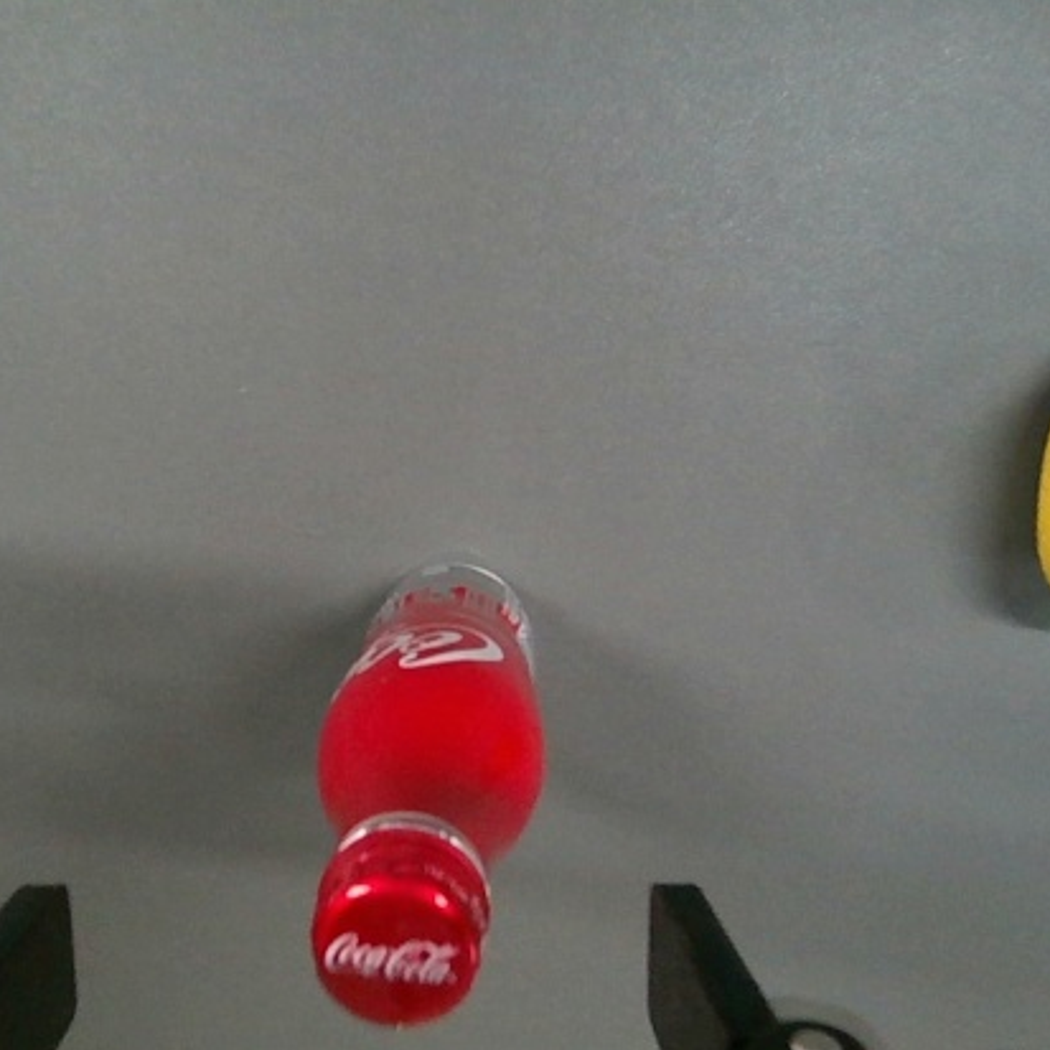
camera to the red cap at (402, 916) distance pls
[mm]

Maybe 145 mm.

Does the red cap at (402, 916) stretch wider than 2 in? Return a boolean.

false

